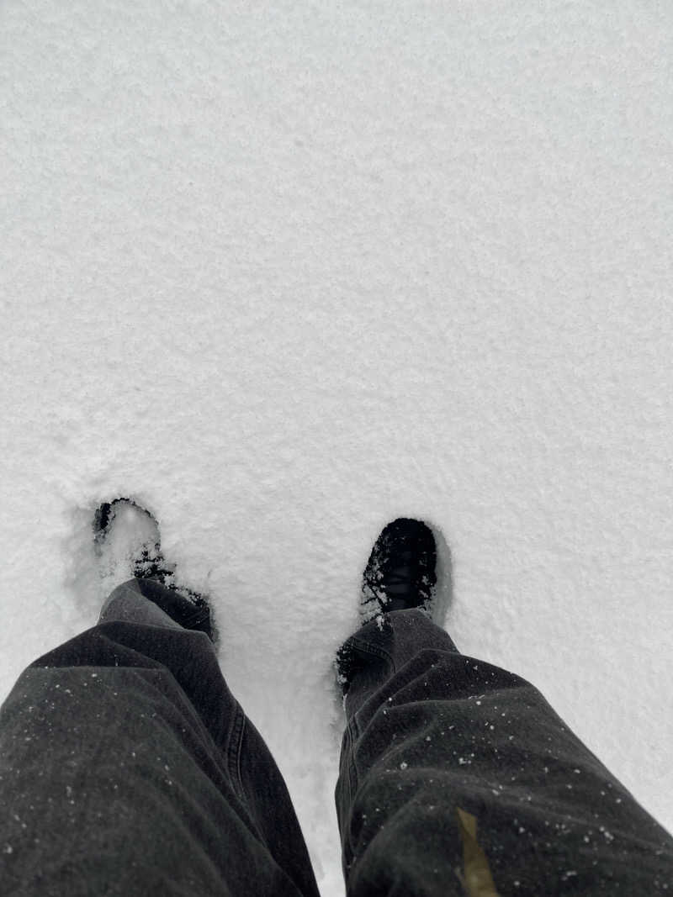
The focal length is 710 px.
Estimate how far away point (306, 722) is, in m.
0.968
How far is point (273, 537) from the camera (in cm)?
91.8
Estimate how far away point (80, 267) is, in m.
0.902
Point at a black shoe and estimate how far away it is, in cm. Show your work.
Pixel: (149, 562)
Edge pixels: (103, 503), (214, 641)
Size in pixels = √((214 - 103)² + (641 - 503)²) = 177 px
Physical size ≈ 23.0 cm
Distance = focal length × physical size / size in pixels = 710 × 23.0 / 177 = 92.3 cm
